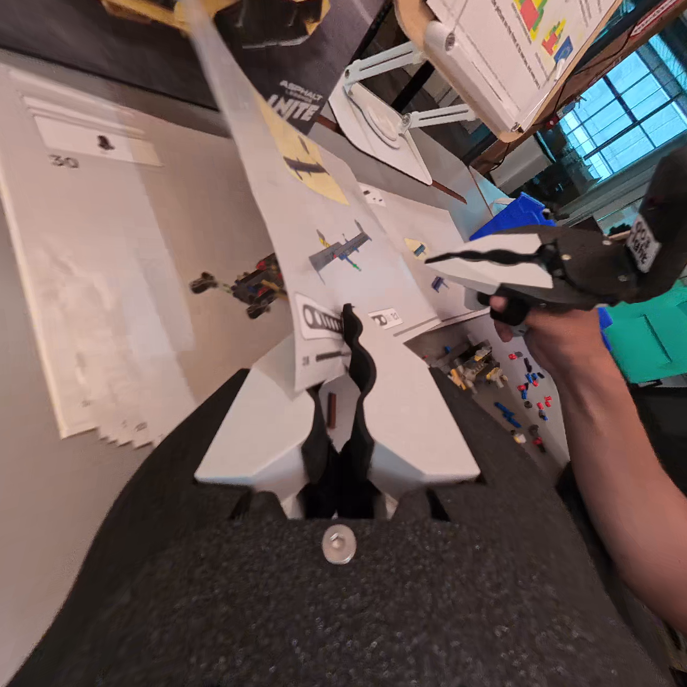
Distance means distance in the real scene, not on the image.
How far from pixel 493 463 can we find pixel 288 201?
6.86 inches

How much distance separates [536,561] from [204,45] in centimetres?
26.4

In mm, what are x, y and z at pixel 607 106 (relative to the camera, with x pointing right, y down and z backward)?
(4475, -4015, -4882)

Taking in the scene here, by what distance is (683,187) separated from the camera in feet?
0.560

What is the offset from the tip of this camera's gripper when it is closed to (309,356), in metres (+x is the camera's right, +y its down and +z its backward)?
(-0.011, 0.019, 0.057)

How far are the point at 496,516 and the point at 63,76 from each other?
0.289 m

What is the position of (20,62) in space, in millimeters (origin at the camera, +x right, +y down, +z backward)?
(-172, -150, -154)

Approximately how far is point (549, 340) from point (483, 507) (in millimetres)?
280

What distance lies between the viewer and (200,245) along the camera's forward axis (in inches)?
7.02

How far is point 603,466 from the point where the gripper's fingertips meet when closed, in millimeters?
343

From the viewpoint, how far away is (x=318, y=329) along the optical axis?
105 mm

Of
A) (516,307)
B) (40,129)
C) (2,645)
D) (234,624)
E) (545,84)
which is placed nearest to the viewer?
(234,624)

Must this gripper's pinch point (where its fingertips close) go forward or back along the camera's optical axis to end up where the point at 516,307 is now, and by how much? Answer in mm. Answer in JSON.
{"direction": "forward", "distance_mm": 101}

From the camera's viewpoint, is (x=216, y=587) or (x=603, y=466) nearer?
(x=216, y=587)

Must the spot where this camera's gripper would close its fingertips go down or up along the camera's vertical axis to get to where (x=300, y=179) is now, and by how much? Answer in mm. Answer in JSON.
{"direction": "up", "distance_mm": 102}

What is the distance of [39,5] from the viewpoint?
0.143 m

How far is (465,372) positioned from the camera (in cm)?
29.4

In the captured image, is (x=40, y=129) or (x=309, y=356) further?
(x=40, y=129)

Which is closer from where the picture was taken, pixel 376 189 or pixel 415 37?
pixel 415 37

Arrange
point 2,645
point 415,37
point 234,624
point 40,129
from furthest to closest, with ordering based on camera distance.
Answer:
point 415,37, point 40,129, point 2,645, point 234,624

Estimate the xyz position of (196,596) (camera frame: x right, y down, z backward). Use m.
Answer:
(-0.022, 0.038, -0.044)

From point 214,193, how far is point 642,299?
35.3 cm

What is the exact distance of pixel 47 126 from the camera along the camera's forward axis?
150 mm

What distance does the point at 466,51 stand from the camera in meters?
0.299

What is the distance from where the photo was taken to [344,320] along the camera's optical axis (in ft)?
0.421

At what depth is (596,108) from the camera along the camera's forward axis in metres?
4.948

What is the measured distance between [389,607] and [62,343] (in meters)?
0.153
